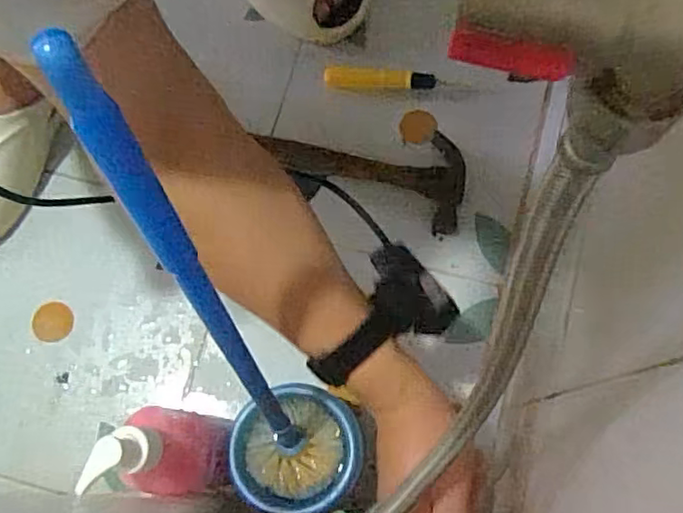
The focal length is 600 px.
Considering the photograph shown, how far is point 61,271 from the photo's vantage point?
23.79 inches

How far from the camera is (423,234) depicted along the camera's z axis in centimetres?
60.9

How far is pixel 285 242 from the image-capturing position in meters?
0.377

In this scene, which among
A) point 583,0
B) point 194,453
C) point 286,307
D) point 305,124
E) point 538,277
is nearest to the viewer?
point 583,0

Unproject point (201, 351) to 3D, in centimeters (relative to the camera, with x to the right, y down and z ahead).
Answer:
(-13.6, 9.3, 57.9)

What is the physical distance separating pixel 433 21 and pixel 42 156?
0.431 m

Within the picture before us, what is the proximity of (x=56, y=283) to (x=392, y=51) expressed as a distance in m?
0.421

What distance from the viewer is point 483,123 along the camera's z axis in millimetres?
623

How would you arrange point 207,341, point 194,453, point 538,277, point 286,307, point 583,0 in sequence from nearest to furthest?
point 583,0, point 538,277, point 286,307, point 194,453, point 207,341

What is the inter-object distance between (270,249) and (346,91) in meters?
0.330

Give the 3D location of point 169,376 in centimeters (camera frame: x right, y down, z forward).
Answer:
(-16.7, 11.8, 57.6)

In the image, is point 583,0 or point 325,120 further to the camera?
point 325,120

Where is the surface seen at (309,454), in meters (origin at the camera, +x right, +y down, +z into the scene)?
(-0.025, 0.158, 0.464)

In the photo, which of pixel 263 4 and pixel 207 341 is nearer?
pixel 207 341

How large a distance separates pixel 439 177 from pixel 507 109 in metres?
0.098

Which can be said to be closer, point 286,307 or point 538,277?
point 538,277

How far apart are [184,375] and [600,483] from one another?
1.337 ft

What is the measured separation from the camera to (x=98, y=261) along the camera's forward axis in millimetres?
602

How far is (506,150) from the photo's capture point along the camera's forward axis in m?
0.616

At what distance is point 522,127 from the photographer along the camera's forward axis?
624 millimetres

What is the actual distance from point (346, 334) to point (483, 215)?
279 millimetres

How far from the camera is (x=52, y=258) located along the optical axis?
1.992 ft

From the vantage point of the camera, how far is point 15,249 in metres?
0.616
